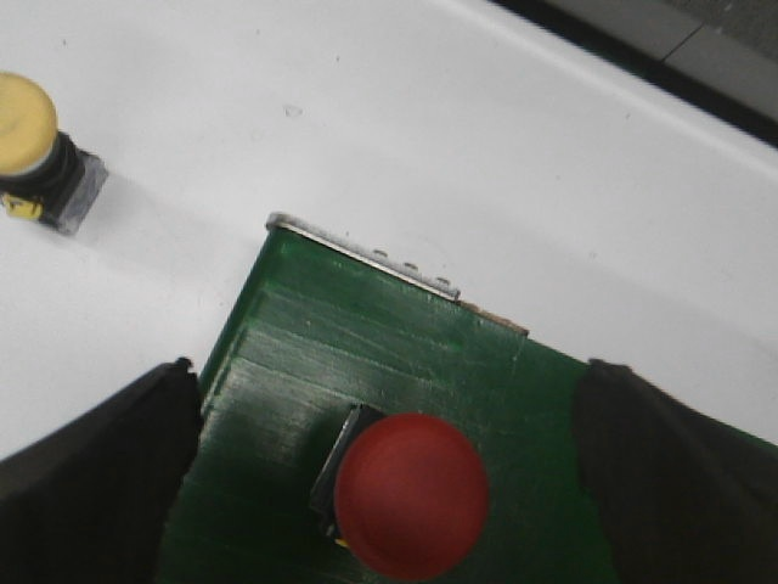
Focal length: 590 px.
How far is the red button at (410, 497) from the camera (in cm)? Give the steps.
Physical size ≈ 4.0 cm
Edge pixels: (336, 497), (488, 497)
Size in pixels = 488 - 336 = 152 px
Depth = focal length × physical size / size in pixels = 590 × 4.0 / 152 = 15.5 cm
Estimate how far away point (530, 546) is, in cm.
22.0
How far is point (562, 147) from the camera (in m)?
0.341
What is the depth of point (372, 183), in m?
0.314
